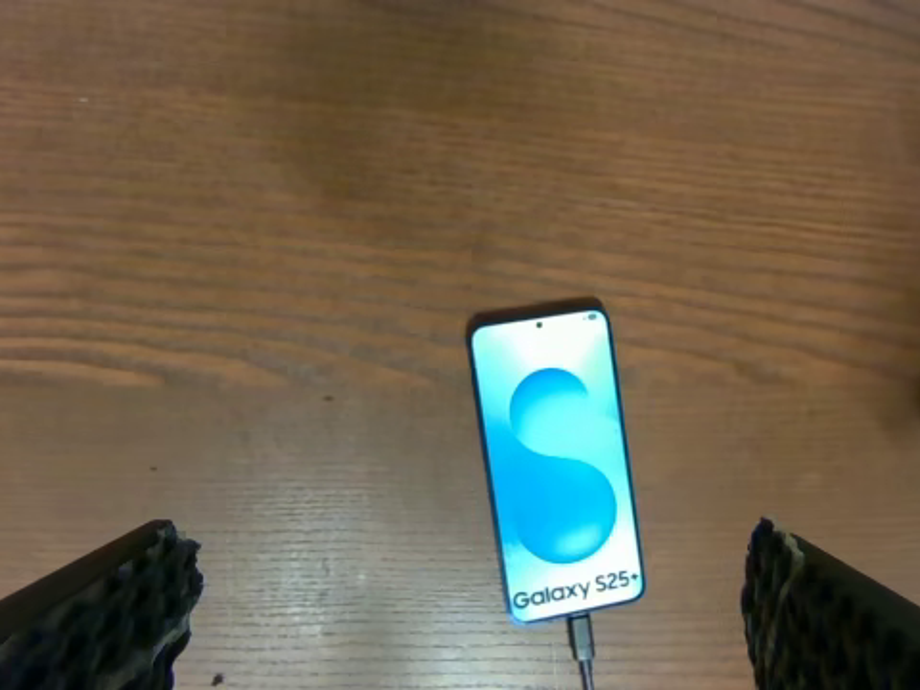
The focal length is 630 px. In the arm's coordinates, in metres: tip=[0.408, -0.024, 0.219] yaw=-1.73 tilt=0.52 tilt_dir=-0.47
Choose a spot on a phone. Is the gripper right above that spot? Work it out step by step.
Phone: at (554, 447)
Spot straight below the gripper: (398, 426)
Error right in the image: about 0.080 m
Error up in the image: about -0.011 m
Image right, in the arm's axes = (cos(yaw), sin(yaw)) = (cos(-1.73), sin(-1.73)) = (-0.159, -0.987)
Image up, in the arm's axes = (-sin(yaw), cos(yaw)) = (0.987, -0.159)
Move = error right * image right + error up * image up = 0.080 * (-0.159, -0.987) + (-0.011) * (0.987, -0.159) = (-0.024, -0.077) m
New position = tip + move = (0.408, -0.024) + (-0.024, -0.077) = (0.384, -0.101) m
Distance to move = sqrt((-0.024)^2 + (-0.077)^2) = 0.081 m
Lined up (within 0.02 m)? 0.081 >= 0.02, so no
